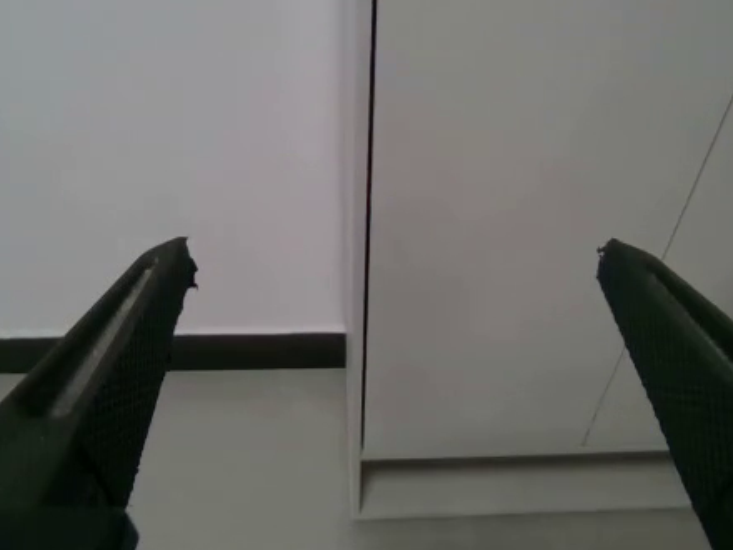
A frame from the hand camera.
Q1. Find the distance between the spot at (94, 64) and the camera. Use cm.
A1. 64.3

Q2. Give me the range from the camera to the spot at (267, 380). Use cm.
A2. 90.1

Q3. What's the front-to-back distance from the spot at (432, 474) to the spot at (222, 377), relative to the camera? Use cm.
A3. 12.6

